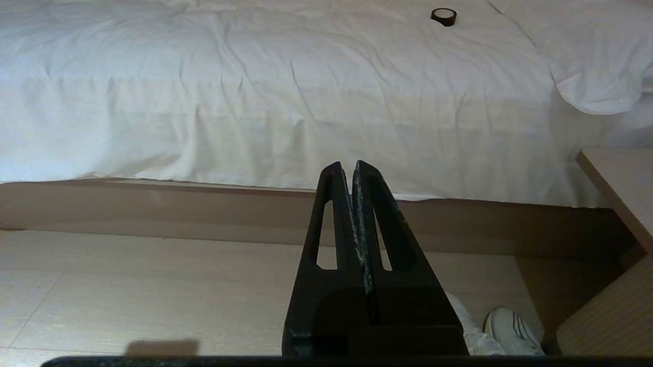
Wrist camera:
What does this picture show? A black gripper points toward a bed with white bedding, with a small round black object lying on top and a pale floor below.
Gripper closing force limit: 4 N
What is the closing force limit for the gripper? 4 N
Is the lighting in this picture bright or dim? The lighting is fairly dim, with shadows on the floor and beside the bed.
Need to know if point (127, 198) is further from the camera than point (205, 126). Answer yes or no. Yes.
